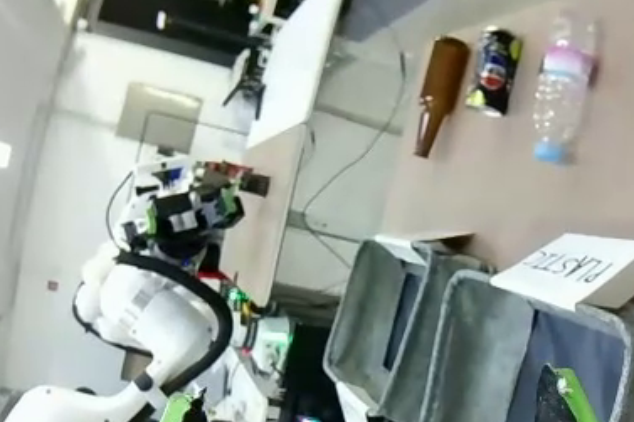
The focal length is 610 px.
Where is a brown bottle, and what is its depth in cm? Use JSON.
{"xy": [449, 58], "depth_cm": 88.7}
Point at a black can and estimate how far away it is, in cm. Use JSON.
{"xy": [498, 49], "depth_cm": 76.2}
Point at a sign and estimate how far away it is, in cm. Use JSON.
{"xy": [599, 271], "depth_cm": 46.2}
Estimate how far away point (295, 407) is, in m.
2.381
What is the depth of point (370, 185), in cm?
276.8
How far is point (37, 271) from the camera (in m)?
5.063
